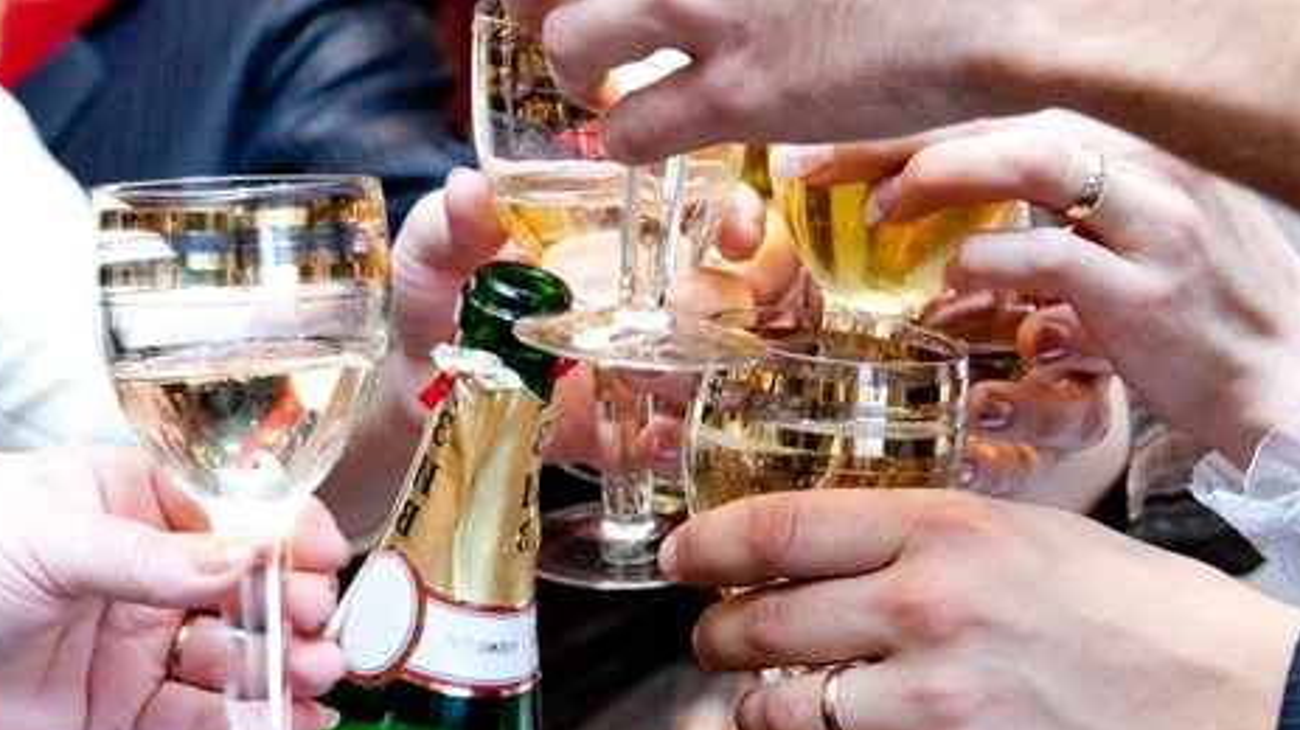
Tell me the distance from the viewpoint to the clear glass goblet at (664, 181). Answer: 0.721 metres
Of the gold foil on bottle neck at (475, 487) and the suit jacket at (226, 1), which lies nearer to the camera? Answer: the gold foil on bottle neck
